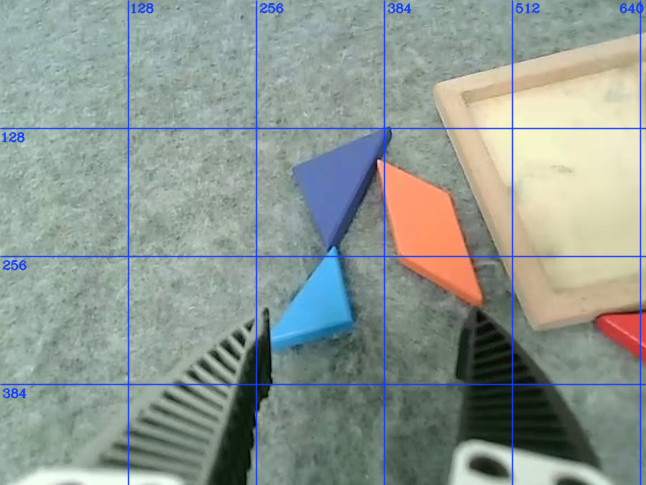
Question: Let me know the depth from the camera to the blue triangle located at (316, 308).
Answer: 17.9 centimetres

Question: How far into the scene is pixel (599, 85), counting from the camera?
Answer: 21.9 centimetres

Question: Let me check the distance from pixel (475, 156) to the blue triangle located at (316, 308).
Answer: 9.6 centimetres

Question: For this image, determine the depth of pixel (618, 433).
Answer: 15.4 centimetres

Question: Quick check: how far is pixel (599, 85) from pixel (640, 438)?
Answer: 14.8 centimetres

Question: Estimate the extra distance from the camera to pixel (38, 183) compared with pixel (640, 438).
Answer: 9.7 centimetres

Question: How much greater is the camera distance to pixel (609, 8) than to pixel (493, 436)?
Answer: 15.4 centimetres

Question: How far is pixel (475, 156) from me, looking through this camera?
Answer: 21.0 centimetres

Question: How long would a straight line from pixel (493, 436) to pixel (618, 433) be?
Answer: 9.6 centimetres

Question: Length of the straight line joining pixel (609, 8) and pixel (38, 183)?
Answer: 29.5 centimetres

